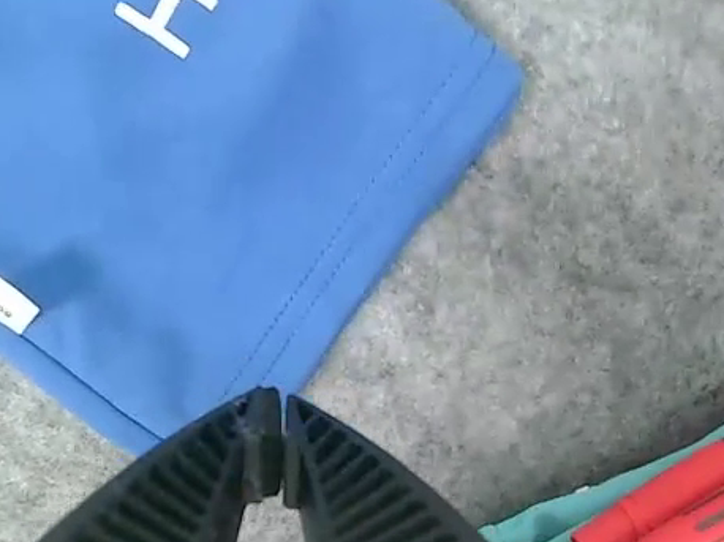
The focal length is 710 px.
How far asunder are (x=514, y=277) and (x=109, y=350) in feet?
0.400

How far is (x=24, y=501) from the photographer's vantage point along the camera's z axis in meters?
0.218

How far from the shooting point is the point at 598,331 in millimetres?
231

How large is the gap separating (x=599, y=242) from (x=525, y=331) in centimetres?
3.5

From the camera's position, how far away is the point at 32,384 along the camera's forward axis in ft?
0.688

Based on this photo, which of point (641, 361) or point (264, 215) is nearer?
point (264, 215)

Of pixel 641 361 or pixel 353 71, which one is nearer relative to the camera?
pixel 353 71

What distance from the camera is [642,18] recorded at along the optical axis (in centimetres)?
20.9

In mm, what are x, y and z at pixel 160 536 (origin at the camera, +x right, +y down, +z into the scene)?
(-26, 35, 91)

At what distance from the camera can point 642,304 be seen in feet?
0.756

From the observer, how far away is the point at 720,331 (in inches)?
9.34

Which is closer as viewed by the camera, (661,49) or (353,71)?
(353,71)

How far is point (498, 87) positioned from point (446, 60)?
0.016 m

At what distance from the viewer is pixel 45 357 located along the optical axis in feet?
0.620

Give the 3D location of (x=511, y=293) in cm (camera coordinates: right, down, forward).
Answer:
(4.6, 0.7, 22.4)

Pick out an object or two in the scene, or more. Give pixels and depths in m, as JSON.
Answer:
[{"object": "teal garment", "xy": [566, 522], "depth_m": 0.227}]

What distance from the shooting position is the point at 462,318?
0.734 ft

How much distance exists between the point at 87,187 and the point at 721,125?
0.605 ft
